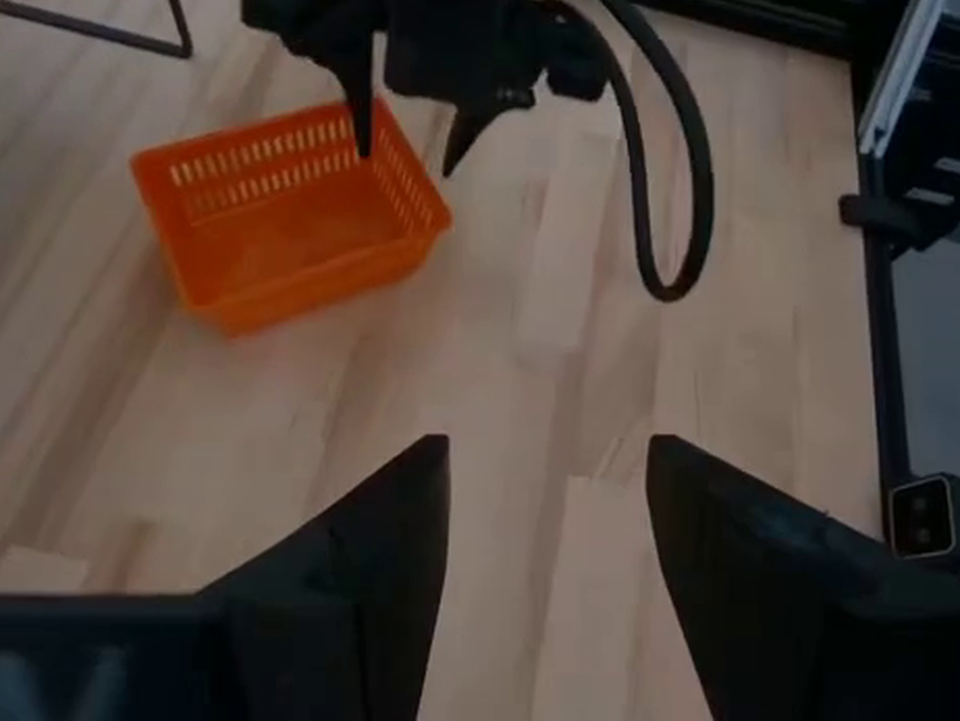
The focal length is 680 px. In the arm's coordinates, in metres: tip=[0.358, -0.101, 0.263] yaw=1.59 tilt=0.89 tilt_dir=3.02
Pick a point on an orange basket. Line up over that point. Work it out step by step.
Orange basket: at (289, 206)
Spot straight below the gripper: (431, 657)
Offset right in the image ≈ -0.107 m
Offset up in the image ≈ 0.269 m
Image right, in the arm's axes = (cos(yaw), sin(yaw)) = (cos(1.59), sin(1.59)) = (-0.019, 1.000)
Image up, in the arm's axes = (-sin(yaw), cos(yaw)) = (-1.000, -0.019)
Move = offset right × image right + offset up × image up = -0.107 × (-0.019, 1.000) + 0.269 × (-1.000, -0.019) = (-0.267, -0.112) m
Goal = tip + move = (0.358, -0.101) + (-0.267, -0.112) = (0.091, -0.213) m
Distance to move = √((-0.267)² + (-0.112)²) = 0.290 m
Lined up before the move (within 0.02 m)? 0.290 ≥ 0.02, so no
